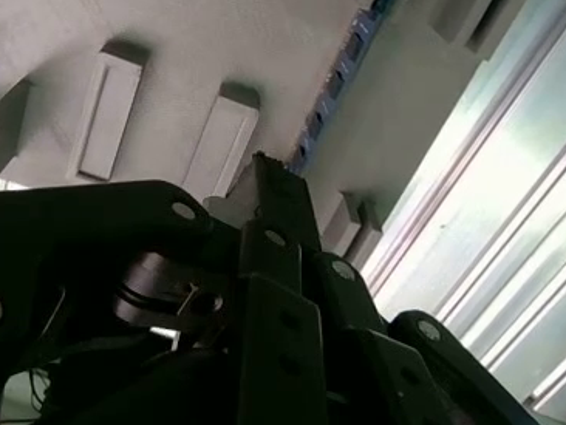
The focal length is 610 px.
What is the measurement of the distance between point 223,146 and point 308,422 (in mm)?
181

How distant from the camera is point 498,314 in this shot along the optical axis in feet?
1.031

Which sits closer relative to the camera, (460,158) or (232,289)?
(232,289)

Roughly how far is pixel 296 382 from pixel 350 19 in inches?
7.09

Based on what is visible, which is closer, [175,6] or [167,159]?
[175,6]

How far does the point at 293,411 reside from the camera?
0.246ft

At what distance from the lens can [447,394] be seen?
0.113m

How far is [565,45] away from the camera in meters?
0.250

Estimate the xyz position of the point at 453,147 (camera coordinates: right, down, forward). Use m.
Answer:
(0.072, -0.027, 0.268)

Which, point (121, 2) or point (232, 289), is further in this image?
point (121, 2)

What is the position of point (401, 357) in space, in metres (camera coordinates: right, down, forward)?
(0.019, 0.023, 0.099)

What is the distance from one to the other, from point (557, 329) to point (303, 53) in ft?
0.642

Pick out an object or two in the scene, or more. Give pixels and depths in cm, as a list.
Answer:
- ram (354, 56): 22.0 cm

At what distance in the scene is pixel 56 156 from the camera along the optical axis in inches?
10.00

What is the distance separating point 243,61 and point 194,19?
24mm

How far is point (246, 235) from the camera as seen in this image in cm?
12.2

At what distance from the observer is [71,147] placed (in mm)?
241

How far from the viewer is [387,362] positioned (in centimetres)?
9.5
